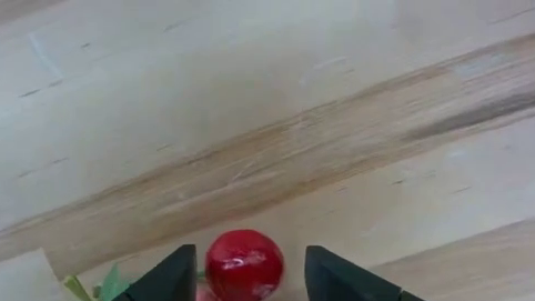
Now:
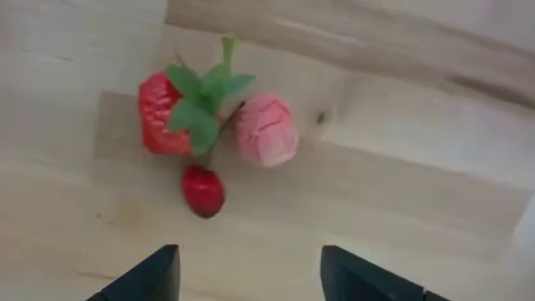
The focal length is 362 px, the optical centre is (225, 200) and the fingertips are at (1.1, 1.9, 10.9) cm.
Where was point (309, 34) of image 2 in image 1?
[201, 204]
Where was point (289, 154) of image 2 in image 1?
out of view
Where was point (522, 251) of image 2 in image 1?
out of view
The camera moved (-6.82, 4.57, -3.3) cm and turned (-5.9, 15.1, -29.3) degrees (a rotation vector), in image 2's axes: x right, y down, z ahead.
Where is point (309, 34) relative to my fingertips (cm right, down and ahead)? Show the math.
Match in image 1: (201, 204)
Lens distortion: small
Without the rotation = (201, 204) rotated by (5.9, -15.1, 29.3) degrees = (116, 129)
Disparity in x = 116 - 309 = -193 px
Pixels from centre = 116 - 225 = -109 px
Depth = (focal length * move right - pixels from centre * move ahead) / disparity = (362 * (-6.82) - (-109) * (-3.3)) / (-193) = (-2468.84 - 359.7) / (-193) = -2828.54 / (-193) = 14.7 cm
Right of the camera = (x - centre x) * depth / focal length = (309 - 225) * 14.7 / 362 = 3.4 cm
Down from the camera = (y - centre y) * depth / focal length = (34 - 200) * 14.7 / 362 = -6.7 cm
From the fingertips = (right, down, depth) - fingertips = (3.4, -6.7, 14.7) - (1.1, 1.9, 10.9) = (2.3, -8.6, 3.8) cm
Between the fingers? no
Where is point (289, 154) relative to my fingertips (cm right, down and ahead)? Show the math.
Match in image 1: out of view, so can't triangulate
Depth ≈ 14.1 cm
Right of the camera = (x - centre x) * depth / focal length = (289 - 225) * 14.1 / 362 = 2.5 cm
Down from the camera = (y - centre y) * depth / focal length = (154 - 200) * 14.1 / 362 = -1.8 cm
From the fingertips = (right, down, depth) - fingertips = (2.5, -1.8, 14.1) - (1.1, 1.9, 10.9) = (1.4, -3.7, 3.2) cm
Between the fingers? no
